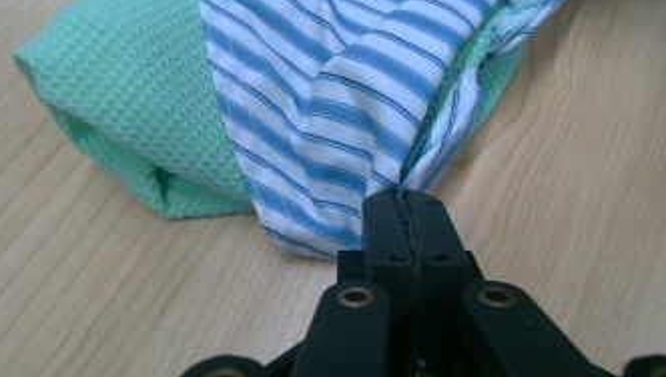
Camera-to-surface at (404, 17) range in cm? Round it. -> Roughly 11 centimeters.
Judge whether the surface at (582, 197) lies more than 8 centimeters away from the camera. -> Yes
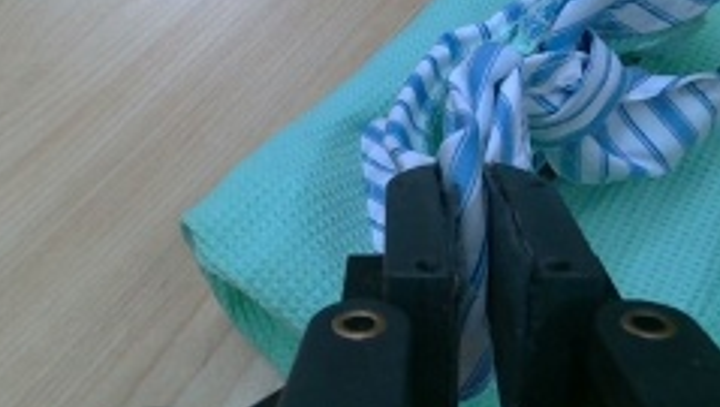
Camera-to-surface at (673, 327) range in cm? Round it. -> Roughly 7 centimeters.
Judge whether the surface at (588, 384) lies more than 4 centimeters away from the camera. -> Yes
